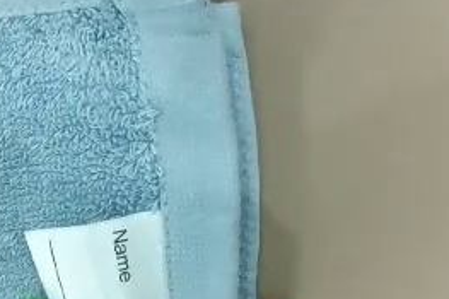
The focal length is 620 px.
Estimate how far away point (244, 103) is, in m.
0.131
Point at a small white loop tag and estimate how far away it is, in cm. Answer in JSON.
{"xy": [101, 270], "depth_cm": 13.2}
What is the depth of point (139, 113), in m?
0.131
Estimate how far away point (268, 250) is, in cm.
14.4
